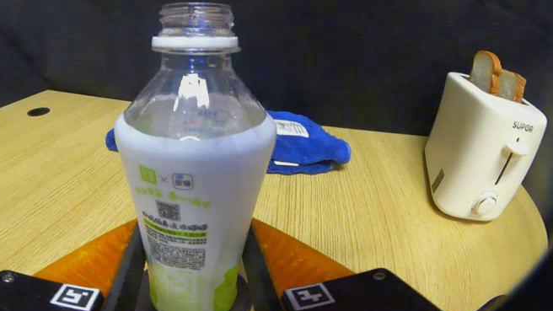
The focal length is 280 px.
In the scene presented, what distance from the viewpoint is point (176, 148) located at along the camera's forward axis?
74 millimetres

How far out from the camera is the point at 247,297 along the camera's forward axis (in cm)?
17.2

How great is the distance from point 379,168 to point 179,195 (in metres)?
0.32

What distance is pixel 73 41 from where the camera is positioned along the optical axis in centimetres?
39.0

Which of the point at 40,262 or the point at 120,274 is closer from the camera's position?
the point at 120,274

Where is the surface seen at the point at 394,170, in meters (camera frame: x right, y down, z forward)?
(0.164, 0.030, 0.348)

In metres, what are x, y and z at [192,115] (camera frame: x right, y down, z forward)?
(-0.026, -0.014, 0.079)

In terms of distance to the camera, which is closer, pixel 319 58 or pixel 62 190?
pixel 62 190

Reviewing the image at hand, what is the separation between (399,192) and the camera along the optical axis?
30.7 cm

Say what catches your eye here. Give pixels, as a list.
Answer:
- water bottle (193, 176)
- white toaster (482, 150)

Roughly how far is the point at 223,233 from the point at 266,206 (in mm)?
181

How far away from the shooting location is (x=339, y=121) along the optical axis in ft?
1.42

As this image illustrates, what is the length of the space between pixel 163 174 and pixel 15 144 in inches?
16.04

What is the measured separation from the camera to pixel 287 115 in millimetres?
409

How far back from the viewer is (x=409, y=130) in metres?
0.43

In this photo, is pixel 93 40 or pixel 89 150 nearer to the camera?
pixel 89 150

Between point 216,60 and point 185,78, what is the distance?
13mm

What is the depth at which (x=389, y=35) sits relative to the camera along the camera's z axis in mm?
323
